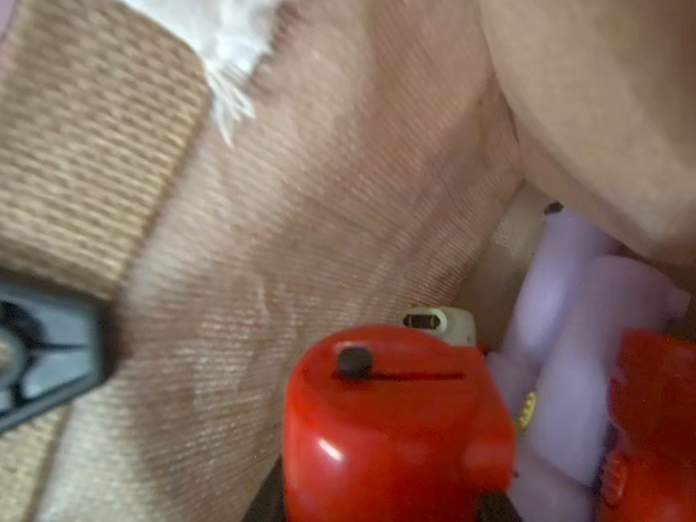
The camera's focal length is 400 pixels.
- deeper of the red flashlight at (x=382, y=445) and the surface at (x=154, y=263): surface at (x=154, y=263)
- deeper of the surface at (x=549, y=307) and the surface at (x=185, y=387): surface at (x=549, y=307)
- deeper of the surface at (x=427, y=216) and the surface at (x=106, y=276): surface at (x=427, y=216)
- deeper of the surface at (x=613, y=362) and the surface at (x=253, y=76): surface at (x=613, y=362)
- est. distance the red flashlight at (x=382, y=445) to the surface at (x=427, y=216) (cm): 11
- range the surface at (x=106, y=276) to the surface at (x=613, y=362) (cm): 17
